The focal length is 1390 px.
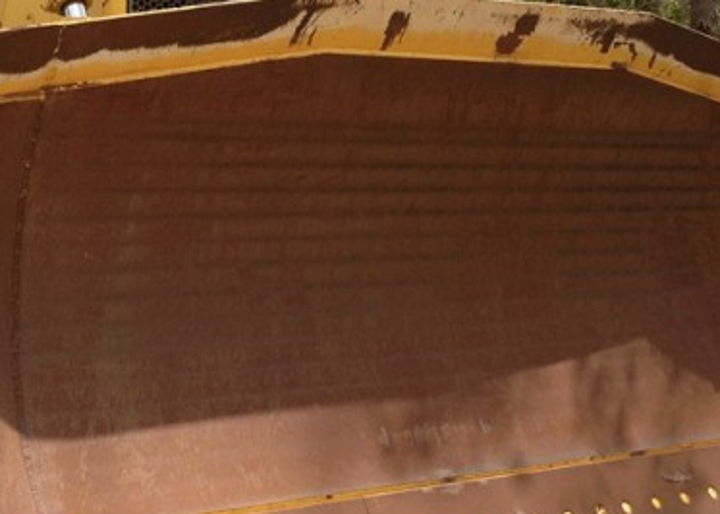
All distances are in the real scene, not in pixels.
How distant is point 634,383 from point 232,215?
1.33 metres

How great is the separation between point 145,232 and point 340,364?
0.64 metres

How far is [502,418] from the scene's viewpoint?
3744mm

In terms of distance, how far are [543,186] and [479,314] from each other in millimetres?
394

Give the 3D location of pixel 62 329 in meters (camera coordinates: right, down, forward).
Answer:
(-0.67, 0.17, 3.11)

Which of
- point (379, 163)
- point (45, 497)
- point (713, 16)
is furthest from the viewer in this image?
point (713, 16)

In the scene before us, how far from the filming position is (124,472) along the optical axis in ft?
10.2

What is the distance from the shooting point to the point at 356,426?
3.49 meters

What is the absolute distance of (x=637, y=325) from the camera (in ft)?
13.3

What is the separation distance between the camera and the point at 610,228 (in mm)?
4030

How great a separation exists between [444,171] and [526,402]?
66 centimetres

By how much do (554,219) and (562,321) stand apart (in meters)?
0.28

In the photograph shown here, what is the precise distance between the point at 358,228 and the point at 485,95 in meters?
0.47

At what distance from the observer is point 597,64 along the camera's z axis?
3.55 metres

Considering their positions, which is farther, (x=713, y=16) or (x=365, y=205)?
(x=713, y=16)

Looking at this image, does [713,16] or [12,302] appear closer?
[12,302]

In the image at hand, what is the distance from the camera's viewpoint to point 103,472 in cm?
308

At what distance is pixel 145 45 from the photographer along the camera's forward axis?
2846 millimetres

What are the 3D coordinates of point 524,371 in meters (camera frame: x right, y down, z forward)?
(0.43, 0.30, 3.82)

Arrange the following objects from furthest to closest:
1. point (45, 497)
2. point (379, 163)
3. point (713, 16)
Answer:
1. point (713, 16)
2. point (379, 163)
3. point (45, 497)

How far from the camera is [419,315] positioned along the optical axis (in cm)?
369

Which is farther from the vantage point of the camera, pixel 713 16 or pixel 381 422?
pixel 713 16

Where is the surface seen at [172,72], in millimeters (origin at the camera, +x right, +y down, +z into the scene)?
(-400, -395, 2942)
